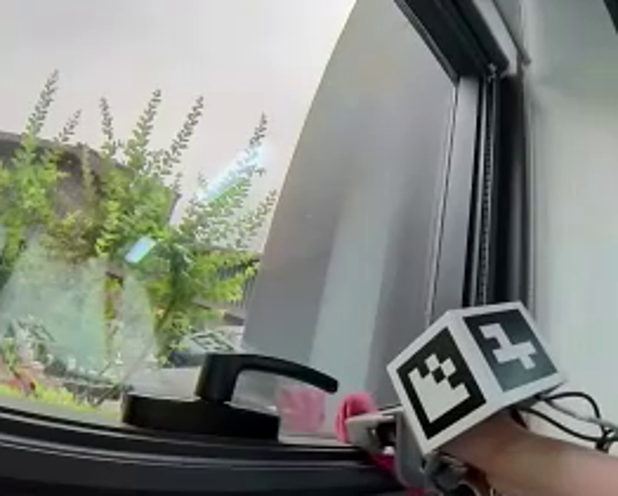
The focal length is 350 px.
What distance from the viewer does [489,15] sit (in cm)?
61.3

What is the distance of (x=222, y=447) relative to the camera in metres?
0.221

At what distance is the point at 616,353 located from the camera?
0.331 meters

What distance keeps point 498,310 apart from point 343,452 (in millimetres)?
189

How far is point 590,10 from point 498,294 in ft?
2.521

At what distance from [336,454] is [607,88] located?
2.517 feet

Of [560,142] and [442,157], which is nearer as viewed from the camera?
[560,142]

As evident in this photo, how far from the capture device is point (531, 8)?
78.1 centimetres

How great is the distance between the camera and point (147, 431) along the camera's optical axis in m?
0.210

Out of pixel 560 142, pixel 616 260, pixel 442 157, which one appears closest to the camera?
pixel 616 260

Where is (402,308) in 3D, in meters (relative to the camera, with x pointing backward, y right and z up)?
(-0.594, 0.158, -0.103)

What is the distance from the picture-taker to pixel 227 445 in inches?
8.94

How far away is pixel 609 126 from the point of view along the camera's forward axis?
477 mm

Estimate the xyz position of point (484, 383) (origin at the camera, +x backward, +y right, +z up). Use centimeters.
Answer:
(-15.5, 8.7, -6.8)

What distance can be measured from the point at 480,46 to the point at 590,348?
624mm

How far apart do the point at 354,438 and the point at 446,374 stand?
0.153 meters

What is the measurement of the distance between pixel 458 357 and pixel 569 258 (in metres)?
0.418

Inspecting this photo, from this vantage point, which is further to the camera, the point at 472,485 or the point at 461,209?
the point at 461,209

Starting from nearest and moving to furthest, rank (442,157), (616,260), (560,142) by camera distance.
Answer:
(616,260), (560,142), (442,157)

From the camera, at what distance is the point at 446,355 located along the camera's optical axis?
179 mm

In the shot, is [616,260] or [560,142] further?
[560,142]

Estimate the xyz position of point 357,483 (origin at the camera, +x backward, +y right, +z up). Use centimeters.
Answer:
(-25.6, 3.0, -19.4)

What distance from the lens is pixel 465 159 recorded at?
600 mm
